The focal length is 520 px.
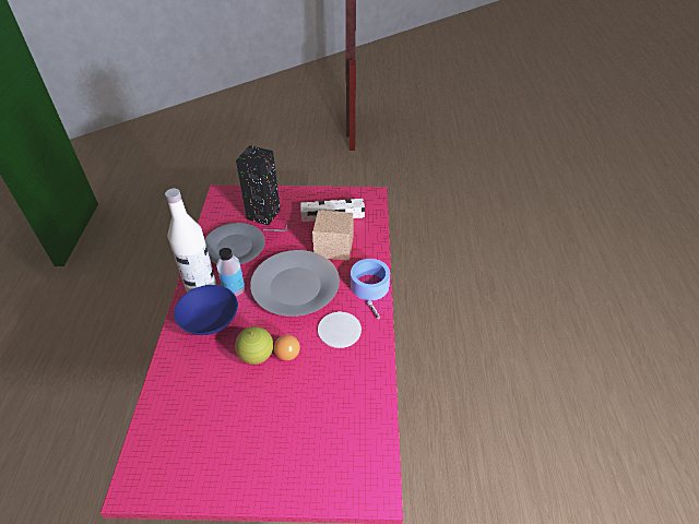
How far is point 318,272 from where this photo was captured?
1340 mm

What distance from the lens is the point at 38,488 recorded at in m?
1.675

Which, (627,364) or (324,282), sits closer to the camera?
(324,282)

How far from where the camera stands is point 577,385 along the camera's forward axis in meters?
1.937

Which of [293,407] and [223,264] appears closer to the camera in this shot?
[293,407]

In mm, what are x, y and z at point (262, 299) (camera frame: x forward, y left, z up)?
(1265, 211, -92)

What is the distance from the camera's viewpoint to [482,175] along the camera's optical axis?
2.845 meters

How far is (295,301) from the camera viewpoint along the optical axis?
4.184 feet

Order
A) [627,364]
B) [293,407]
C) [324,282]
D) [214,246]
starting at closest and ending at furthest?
[293,407]
[324,282]
[214,246]
[627,364]

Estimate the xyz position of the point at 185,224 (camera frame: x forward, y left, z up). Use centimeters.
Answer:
(114.1, 36.1, 8.3)

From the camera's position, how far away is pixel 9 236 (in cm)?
250.1

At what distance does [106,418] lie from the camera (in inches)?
72.61

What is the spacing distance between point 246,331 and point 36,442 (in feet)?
3.840

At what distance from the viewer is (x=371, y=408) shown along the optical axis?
1080 millimetres

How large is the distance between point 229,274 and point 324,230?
262mm

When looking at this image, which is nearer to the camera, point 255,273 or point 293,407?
point 293,407

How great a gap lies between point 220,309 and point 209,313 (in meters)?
0.027

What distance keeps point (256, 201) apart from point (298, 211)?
0.474 ft

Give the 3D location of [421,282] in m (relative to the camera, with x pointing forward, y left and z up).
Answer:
(2.298, -0.316, -0.089)

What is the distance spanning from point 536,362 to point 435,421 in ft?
1.596

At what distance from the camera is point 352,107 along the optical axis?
2804 mm

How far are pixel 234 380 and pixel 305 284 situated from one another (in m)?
0.308

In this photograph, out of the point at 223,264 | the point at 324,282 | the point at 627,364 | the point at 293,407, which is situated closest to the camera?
the point at 293,407
